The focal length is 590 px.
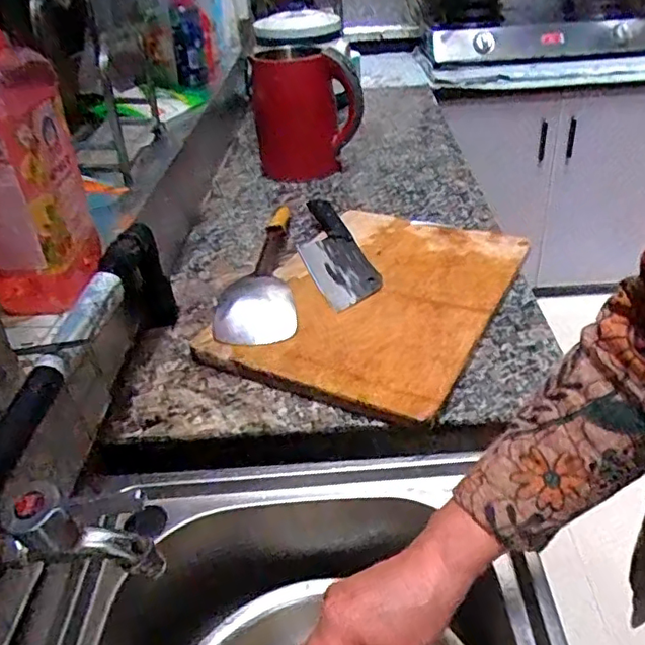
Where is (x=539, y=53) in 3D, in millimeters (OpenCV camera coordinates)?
(621, -772, 1637)

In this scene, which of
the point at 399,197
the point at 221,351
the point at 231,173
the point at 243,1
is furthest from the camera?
the point at 243,1

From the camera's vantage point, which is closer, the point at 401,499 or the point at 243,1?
the point at 401,499

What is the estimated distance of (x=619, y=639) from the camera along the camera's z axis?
1039 mm

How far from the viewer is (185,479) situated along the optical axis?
549 millimetres

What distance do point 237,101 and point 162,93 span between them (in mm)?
405

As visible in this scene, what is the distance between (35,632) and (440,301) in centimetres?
50.0

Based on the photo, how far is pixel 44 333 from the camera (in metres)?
0.533

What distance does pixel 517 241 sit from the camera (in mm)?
784

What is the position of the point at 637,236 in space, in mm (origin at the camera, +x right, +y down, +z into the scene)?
(965, -263, 1741)

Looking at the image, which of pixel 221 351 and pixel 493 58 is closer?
pixel 221 351

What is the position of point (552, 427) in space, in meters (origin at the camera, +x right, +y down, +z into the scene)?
(0.145, 0.066, 0.362)

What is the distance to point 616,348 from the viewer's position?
1.180 ft

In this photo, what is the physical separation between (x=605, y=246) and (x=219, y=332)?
1.470m

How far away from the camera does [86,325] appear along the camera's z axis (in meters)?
0.539

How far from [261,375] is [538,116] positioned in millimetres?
1321

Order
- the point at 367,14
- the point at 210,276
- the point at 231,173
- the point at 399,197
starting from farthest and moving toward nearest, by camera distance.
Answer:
the point at 367,14 > the point at 231,173 > the point at 399,197 > the point at 210,276

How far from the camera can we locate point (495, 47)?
1628 millimetres

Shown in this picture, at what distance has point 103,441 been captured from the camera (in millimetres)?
585

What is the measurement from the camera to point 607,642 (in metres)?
1.038

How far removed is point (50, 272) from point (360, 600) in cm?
38.9

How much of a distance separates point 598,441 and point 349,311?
1.244ft

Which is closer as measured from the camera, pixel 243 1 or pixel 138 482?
pixel 138 482
